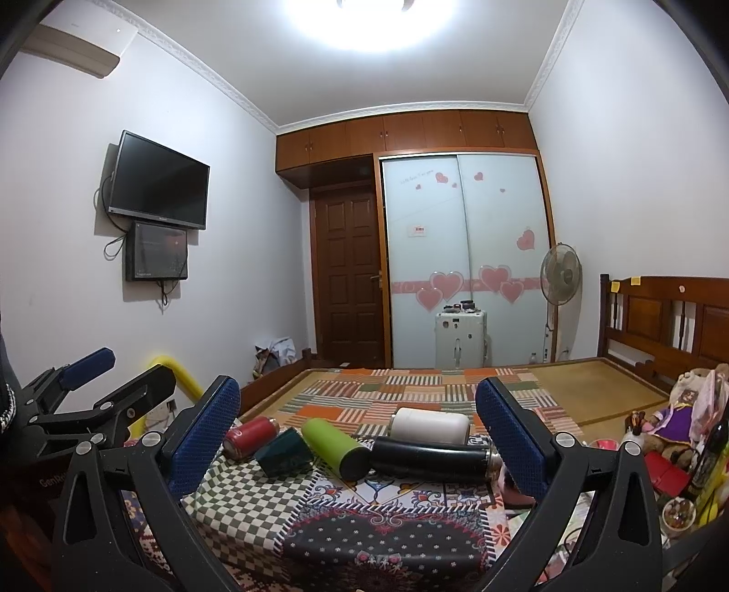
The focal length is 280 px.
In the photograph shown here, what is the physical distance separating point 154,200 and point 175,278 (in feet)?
1.463

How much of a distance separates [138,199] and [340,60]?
65.83 inches

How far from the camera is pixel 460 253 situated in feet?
7.272

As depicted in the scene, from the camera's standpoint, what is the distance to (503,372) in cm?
134.3

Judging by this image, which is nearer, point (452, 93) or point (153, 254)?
point (153, 254)

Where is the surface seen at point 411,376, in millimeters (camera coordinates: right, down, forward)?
(294, 398, 1451)

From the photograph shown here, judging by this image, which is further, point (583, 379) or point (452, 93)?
point (452, 93)

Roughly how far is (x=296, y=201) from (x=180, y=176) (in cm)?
185.3

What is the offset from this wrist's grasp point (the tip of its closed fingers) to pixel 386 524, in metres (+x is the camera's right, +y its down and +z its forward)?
(0.037, 0.253, 0.150)

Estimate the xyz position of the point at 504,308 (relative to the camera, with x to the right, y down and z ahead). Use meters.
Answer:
(1.240, 0.053, 2.132)

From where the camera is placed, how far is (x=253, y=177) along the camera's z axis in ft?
7.063

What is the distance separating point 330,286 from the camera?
10.285 feet

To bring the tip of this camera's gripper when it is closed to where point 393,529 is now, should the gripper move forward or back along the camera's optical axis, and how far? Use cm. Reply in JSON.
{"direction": "forward", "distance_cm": 14.1}

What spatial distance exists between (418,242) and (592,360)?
5.411 feet

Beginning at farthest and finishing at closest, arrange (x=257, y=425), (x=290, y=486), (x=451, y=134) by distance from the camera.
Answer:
(x=451, y=134), (x=257, y=425), (x=290, y=486)

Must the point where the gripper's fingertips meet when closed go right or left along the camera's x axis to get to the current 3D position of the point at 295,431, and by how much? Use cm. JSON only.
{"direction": "left", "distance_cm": 10.2}

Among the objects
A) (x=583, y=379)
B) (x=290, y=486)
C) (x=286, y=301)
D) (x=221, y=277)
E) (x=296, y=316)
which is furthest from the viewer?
(x=296, y=316)

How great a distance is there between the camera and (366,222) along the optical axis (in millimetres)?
2980

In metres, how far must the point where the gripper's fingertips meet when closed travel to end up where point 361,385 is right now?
1.302

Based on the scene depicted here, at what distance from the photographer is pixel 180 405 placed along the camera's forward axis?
1328mm

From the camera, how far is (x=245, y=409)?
1.033 metres

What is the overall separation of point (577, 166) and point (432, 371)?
68.95 inches

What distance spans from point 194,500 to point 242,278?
1.916 m

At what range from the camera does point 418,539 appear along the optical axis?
246 mm

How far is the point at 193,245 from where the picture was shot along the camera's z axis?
1519 millimetres

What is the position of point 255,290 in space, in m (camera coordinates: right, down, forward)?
(-0.835, -0.091, 2.229)
